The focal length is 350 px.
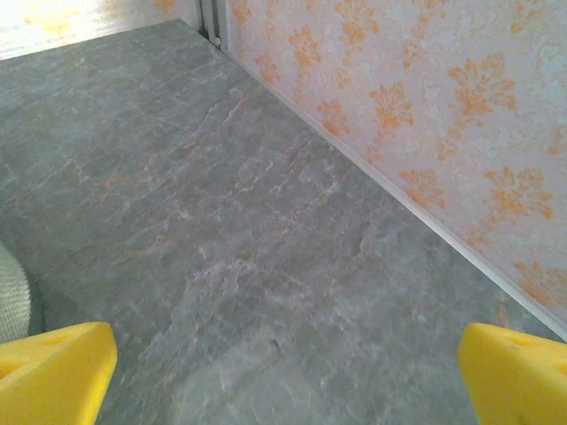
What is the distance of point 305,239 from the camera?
28.9 cm

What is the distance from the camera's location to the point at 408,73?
1.051ft

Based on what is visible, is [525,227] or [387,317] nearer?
[387,317]

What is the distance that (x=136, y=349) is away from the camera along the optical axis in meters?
0.23

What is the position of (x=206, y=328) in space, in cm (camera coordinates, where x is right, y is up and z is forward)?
(-5.5, -8.2, 23.8)

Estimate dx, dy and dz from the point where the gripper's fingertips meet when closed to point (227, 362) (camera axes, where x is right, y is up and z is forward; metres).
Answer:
(-0.039, -0.065, 0.131)

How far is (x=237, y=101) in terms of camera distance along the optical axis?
39.8cm

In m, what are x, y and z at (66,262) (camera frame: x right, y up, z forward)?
(-0.167, -0.040, 0.260)

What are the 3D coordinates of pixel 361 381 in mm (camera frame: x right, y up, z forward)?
(48, -112, 224)

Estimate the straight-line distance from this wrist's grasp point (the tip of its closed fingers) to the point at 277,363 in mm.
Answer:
149

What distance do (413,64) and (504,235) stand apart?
17.8cm

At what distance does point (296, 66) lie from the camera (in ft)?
1.46

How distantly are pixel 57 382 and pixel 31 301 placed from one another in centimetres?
19.9

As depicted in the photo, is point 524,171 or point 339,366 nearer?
point 339,366

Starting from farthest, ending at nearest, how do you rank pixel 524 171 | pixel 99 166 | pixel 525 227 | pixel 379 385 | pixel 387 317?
pixel 99 166, pixel 525 227, pixel 524 171, pixel 387 317, pixel 379 385

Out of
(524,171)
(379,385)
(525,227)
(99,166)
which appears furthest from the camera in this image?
(99,166)

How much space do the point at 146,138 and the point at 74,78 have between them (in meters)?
0.15

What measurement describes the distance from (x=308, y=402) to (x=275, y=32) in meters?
0.42

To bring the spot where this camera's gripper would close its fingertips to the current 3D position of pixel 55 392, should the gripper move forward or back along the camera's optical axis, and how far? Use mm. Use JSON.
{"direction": "back", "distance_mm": 23}

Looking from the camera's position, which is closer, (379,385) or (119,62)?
(379,385)

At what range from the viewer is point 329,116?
43.7cm

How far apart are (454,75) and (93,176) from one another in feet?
1.08

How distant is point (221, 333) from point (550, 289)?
288 millimetres

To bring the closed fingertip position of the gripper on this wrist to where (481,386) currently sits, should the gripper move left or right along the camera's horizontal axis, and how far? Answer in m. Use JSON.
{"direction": "right", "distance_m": 0.048}

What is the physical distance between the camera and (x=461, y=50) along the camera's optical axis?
10.81 inches

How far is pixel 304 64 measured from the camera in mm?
430

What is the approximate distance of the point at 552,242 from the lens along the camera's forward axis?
28.5 centimetres
